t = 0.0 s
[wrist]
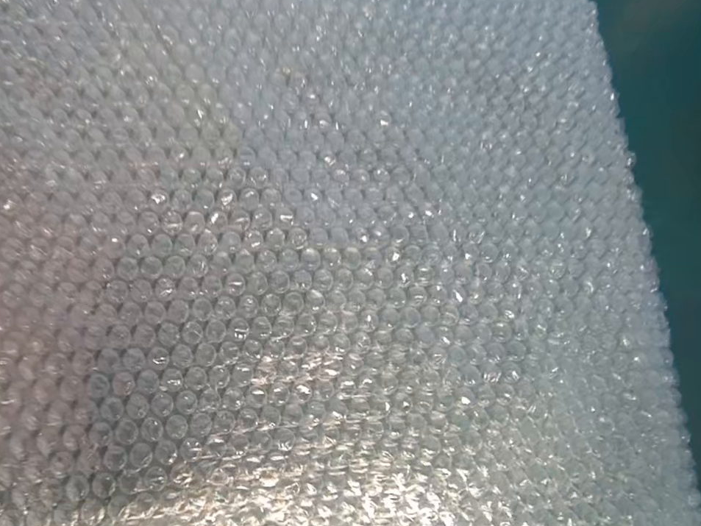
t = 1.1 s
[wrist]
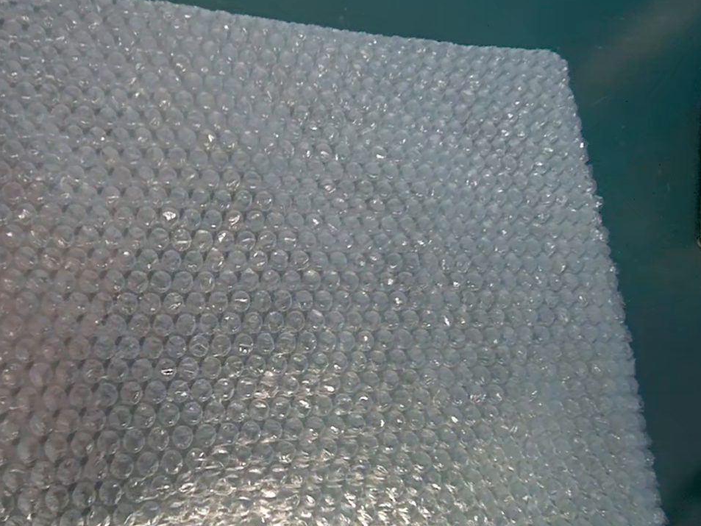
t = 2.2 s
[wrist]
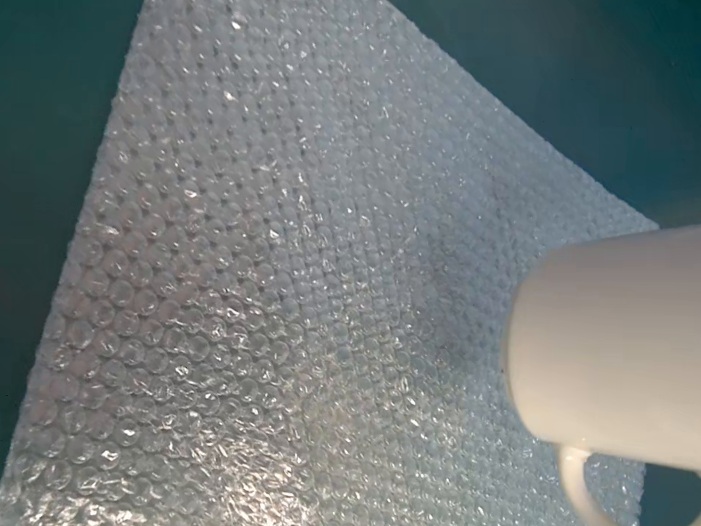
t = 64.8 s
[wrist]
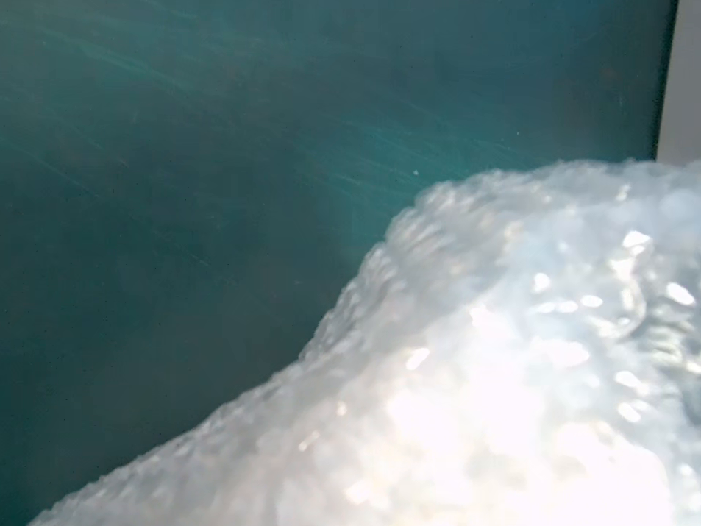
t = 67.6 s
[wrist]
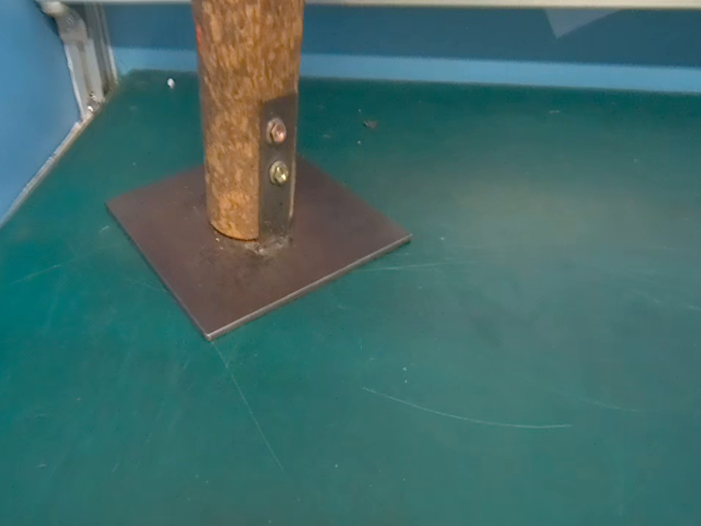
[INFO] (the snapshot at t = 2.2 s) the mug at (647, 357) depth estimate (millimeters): 183
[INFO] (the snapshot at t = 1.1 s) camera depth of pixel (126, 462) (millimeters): 172
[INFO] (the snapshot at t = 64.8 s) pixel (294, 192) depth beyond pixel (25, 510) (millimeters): 49
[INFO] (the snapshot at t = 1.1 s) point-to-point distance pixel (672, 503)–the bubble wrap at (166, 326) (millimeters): 275
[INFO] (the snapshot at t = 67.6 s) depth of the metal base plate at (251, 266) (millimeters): 292
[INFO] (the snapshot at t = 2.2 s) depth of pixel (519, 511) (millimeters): 293
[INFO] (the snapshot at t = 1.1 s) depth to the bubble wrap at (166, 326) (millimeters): 196
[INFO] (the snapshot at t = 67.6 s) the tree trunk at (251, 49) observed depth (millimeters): 235
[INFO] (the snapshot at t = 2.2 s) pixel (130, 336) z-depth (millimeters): 166
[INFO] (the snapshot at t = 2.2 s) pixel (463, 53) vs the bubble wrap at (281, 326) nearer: bubble wrap at (281, 326)
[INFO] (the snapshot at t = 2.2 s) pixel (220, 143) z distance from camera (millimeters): 201
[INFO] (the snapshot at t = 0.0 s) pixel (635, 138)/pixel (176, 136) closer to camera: pixel (176, 136)
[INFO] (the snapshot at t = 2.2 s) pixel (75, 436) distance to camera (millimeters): 149
